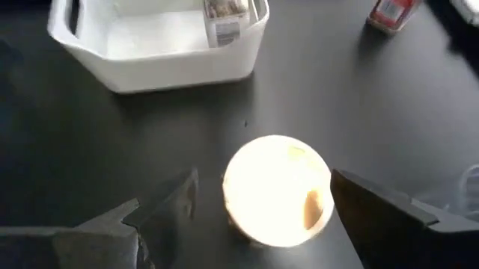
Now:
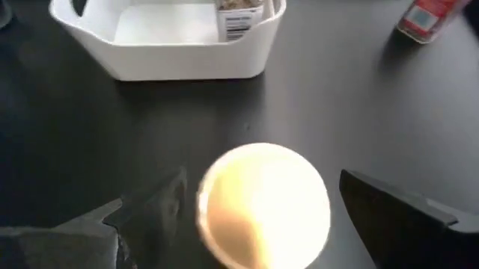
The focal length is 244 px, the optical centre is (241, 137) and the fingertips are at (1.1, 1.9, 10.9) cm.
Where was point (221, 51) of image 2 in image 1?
[213, 58]
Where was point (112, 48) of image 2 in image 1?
[109, 62]
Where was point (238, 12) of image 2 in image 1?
[226, 18]
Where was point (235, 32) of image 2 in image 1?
[225, 37]
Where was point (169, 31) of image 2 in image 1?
[159, 41]
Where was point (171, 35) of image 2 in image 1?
[161, 45]
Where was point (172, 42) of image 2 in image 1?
[164, 52]
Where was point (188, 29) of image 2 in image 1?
[177, 37]
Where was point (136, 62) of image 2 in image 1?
[134, 74]
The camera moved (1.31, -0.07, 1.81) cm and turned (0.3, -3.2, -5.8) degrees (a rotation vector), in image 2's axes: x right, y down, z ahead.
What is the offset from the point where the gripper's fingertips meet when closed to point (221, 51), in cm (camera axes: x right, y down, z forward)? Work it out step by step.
In image 1: (213, 58)
Lens distortion: small
Without the rotation = (213, 58) rotated by (-0.3, 3.2, 5.8) degrees = (235, 58)
Shift in x = 235 - 221 = 14 px
Pixels from centre = 235 - 241 = -6 px
Depth = (focal length * move right - pixels from centre * move ahead) / shift = (244 * 1.31 - (-6) * 1.81) / 14 = (319.64 - (-10.86)) / 14 = 330.5 / 14 = 23.6 cm
Right of the camera = (x - centre x) * depth / focal length = (221 - 241) * 23.6 / 244 = -1.9 cm
Down from the camera = (y - centre y) * depth / focal length = (51 - 137) * 23.6 / 244 = -8.3 cm
Offset = (right, down, depth) - fingertips = (-1.9, -8.3, 23.6) - (1.1, 1.9, 10.9) = (-3.0, -10.2, 12.7) cm
Is that point where the fingertips would close? no
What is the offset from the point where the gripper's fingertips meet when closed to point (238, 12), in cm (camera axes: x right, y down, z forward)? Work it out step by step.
In image 1: (226, 18)
Lens distortion: small
Without the rotation = (226, 18) rotated by (-0.3, 3.2, 5.8) degrees = (252, 19)
Shift in x = 252 - 238 = 14 px
Pixels from centre = 252 - 241 = 11 px
Depth = (focal length * move right - pixels from centre * move ahead) / shift = (244 * 1.31 - 11 * 1.81) / 14 = (319.64 - 19.91) / 14 = 299.73 / 14 = 21.4 cm
Right of the camera = (x - centre x) * depth / focal length = (238 - 241) * 21.4 / 244 = -0.3 cm
Down from the camera = (y - centre y) * depth / focal length = (12 - 137) * 21.4 / 244 = -11.0 cm
Offset = (right, down, depth) - fingertips = (-0.3, -11.0, 21.4) - (1.1, 1.9, 10.9) = (-1.4, -12.9, 10.5) cm
Is that point where the fingertips would close? no
